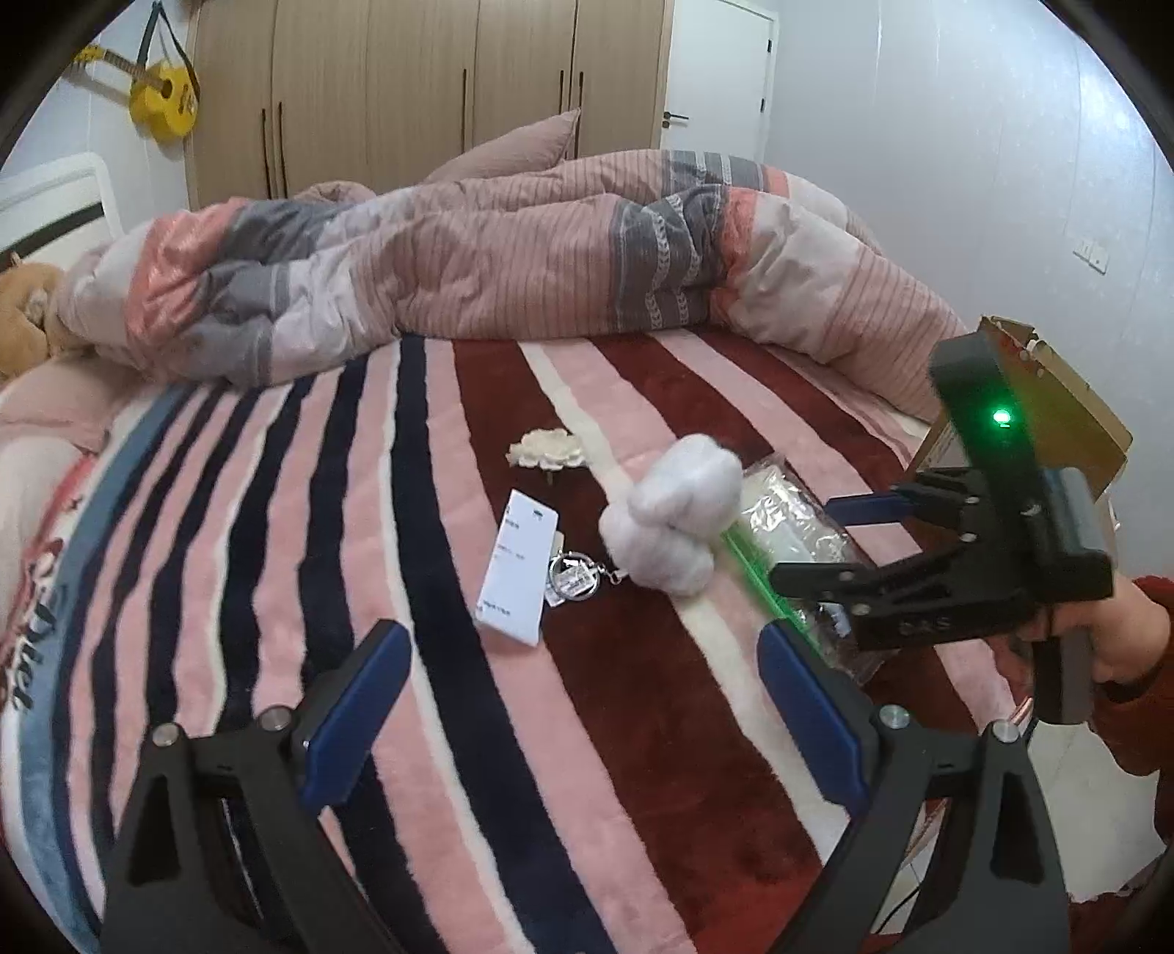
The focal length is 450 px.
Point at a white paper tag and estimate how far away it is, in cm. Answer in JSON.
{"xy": [511, 591], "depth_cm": 23.1}
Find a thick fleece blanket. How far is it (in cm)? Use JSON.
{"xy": [246, 293], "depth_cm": 39.3}
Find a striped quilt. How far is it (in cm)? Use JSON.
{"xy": [605, 789], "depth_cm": 17.6}
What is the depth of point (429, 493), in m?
0.304
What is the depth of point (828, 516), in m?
0.254
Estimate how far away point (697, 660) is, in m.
0.226
